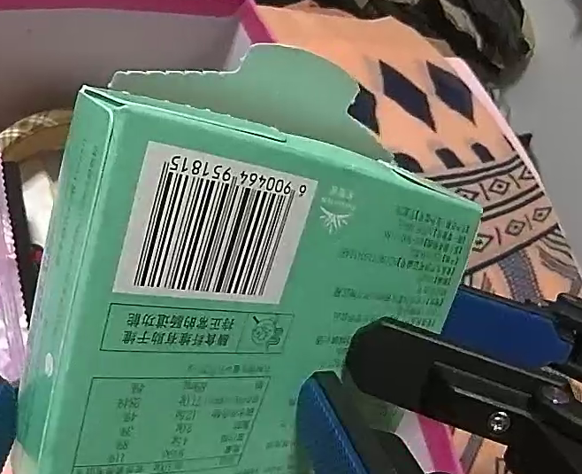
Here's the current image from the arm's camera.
Q1. How far away does the spot at pixel column 303, row 214 sit from the point where this was shot?
A1. 0.106 m

Q2. Tell me the distance between the camera and the spot at pixel column 282, row 84.
A2. 0.125 m

Q3. Estimate the camera's range to the spot at pixel column 5, row 201.
A3. 0.190 m

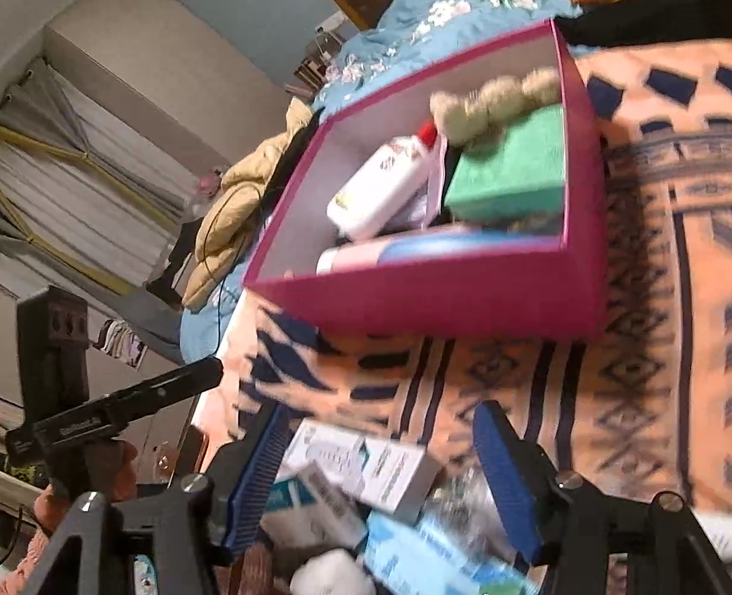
Q4. How far away does the spot at pixel column 386, row 508 sit from the point where this was shot?
A4. 0.201 m

Q5. Tell me the distance between the camera and the spot at pixel column 239, row 238.
A5. 0.982 m

Q6. Estimate the camera's range to the spot at pixel column 498, row 389.
A6. 0.235 m

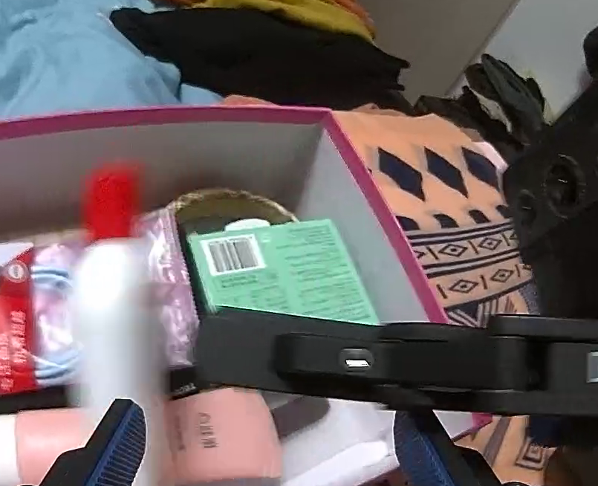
Q7. How far away does the spot at pixel column 587, row 109 sit from the point where this was shot?
A7. 0.121 m

Q8. Tell me the distance between the camera and the spot at pixel column 53, row 479.
A8. 0.073 m

Q9. Estimate the camera's range to the spot at pixel column 275, row 291.
A9. 0.280 m

